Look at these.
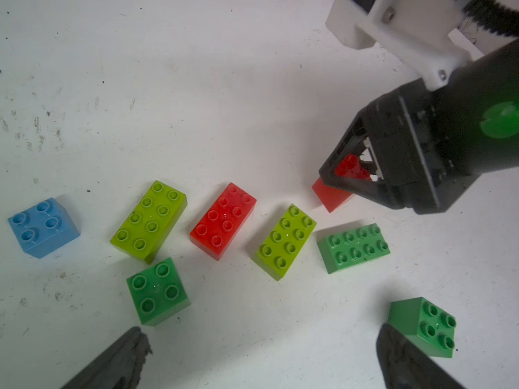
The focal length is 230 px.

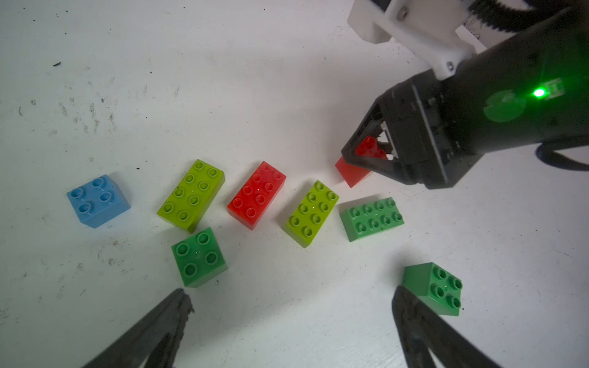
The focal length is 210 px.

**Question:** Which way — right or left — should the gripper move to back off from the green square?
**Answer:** Right

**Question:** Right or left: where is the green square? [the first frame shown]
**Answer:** Left

